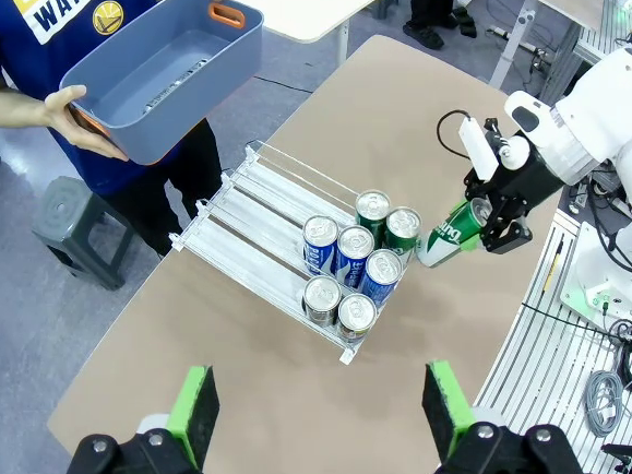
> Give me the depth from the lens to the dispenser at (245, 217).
71.7 cm
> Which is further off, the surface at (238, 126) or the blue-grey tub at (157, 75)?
the surface at (238, 126)
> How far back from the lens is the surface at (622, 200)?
175.7 cm
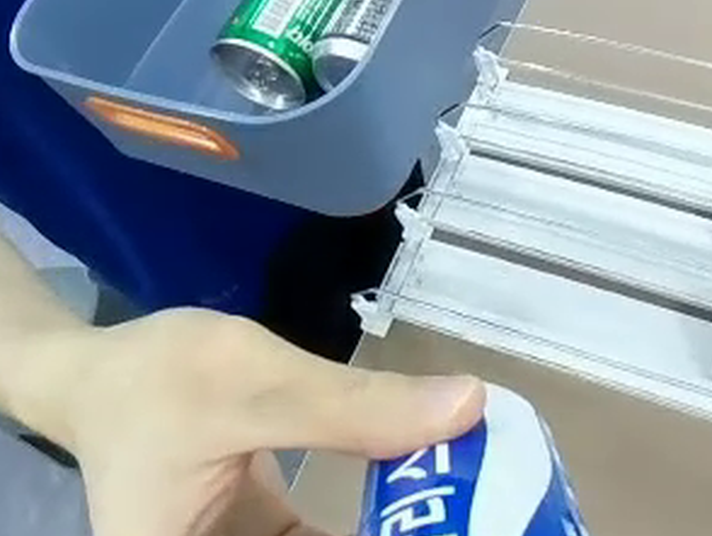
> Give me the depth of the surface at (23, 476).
178.2 cm
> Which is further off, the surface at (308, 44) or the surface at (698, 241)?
the surface at (698, 241)
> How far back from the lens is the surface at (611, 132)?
64.1 cm
